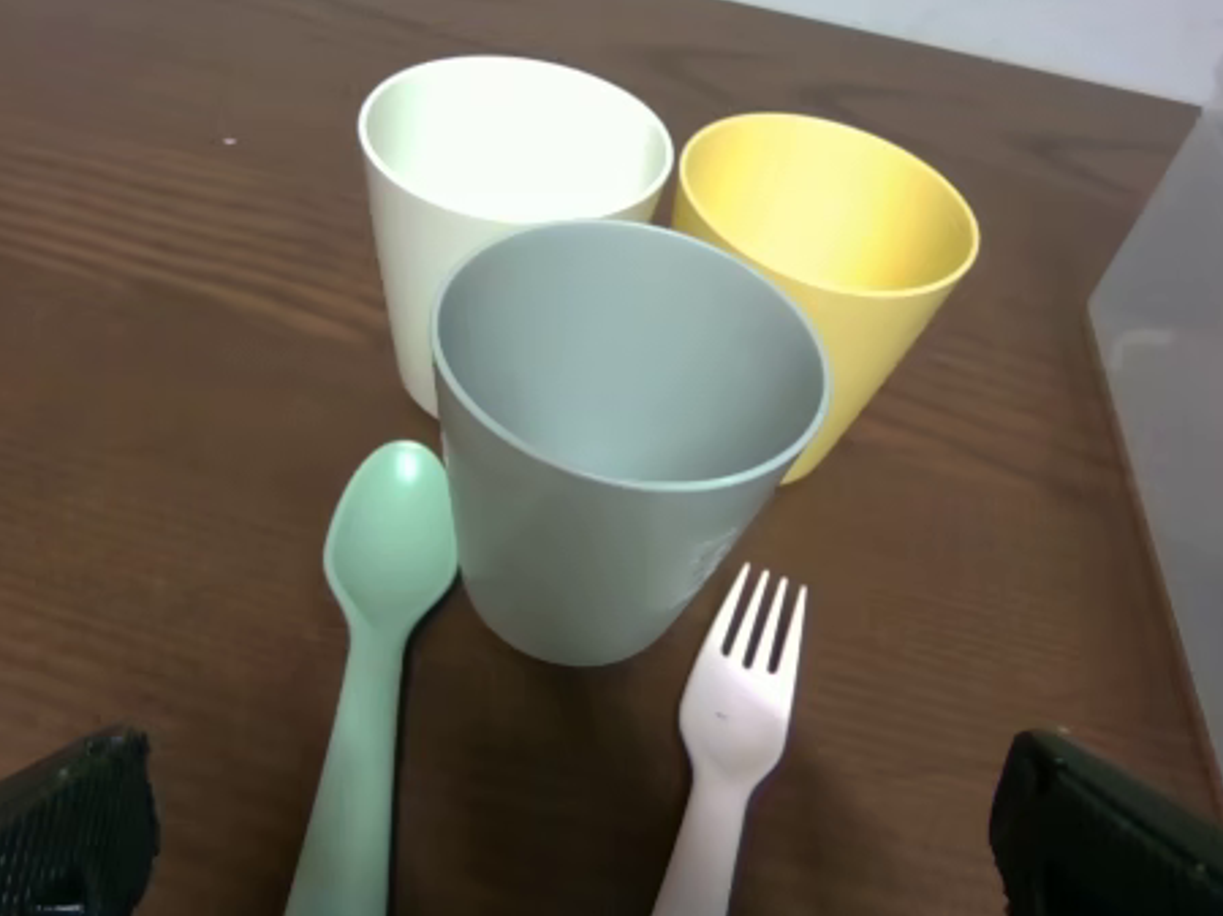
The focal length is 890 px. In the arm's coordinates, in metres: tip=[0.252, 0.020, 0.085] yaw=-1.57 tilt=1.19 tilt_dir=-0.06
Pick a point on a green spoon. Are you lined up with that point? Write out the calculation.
Green spoon: at (368, 686)
Spot straight below the gripper: below the image
Error right in the image ~ -0.029 m
Error up in the image ~ 0.056 m
Image right, in the arm's axes = (cos(yaw), sin(yaw)) = (cos(-1.57), sin(-1.57)) = (0.001, -1.000)
Image up, in the arm's axes = (-sin(yaw), cos(yaw)) = (1.000, 0.001)
Move = error right * image right + error up * image up = -0.029 * (0.001, -1.000) + 0.056 * (1.000, 0.001) = (0.056, 0.029) m
Goal = tip + move = (0.252, 0.020) + (0.056, 0.029) = (0.308, 0.049) m
Length of the move = sqrt(0.056**2 + 0.029**2) = 0.063 m
Lined up (within 0.02 m)? 0.063 >= 0.02, so no
